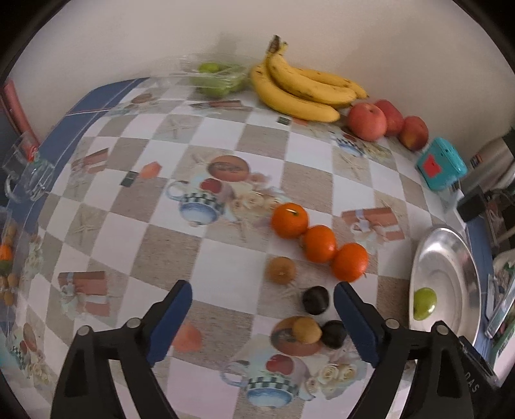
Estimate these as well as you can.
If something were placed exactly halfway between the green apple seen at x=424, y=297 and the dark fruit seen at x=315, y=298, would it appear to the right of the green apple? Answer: No
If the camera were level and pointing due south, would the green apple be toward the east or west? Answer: West
